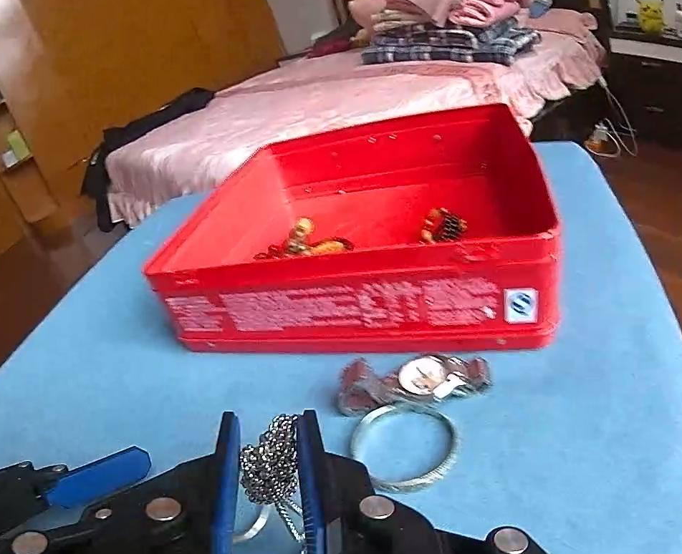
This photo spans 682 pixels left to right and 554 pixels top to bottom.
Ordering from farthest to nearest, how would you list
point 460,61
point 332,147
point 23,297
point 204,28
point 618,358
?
1. point 204,28
2. point 23,297
3. point 460,61
4. point 332,147
5. point 618,358

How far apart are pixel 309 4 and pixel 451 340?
3.605 m

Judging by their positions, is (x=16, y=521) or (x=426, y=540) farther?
(x=16, y=521)

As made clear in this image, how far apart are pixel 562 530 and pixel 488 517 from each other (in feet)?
0.108

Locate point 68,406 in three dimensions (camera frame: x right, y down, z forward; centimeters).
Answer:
(-20.2, 9.6, 27.3)

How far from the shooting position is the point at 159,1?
2.733 metres

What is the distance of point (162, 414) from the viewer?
247 millimetres

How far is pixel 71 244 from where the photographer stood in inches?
98.91

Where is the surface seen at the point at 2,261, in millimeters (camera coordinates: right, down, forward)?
(-2632, -178, 2720)

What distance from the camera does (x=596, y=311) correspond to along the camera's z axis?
226 millimetres

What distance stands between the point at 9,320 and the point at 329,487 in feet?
7.856

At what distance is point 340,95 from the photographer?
1133 millimetres

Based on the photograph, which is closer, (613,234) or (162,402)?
(162,402)

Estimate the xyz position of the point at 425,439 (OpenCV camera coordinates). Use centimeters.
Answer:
(4.2, 7.4, 19.4)

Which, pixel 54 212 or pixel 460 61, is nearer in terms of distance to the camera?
pixel 460 61

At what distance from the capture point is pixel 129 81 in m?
2.791

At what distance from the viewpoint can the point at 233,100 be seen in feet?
5.545

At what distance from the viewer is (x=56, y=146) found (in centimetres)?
257.0

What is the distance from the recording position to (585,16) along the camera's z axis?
1607 millimetres

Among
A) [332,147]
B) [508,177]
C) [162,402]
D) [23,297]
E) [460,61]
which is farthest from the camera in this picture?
[23,297]

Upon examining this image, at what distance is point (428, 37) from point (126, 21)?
2549 millimetres

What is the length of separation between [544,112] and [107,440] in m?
1.538

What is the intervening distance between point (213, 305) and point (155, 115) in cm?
184.9
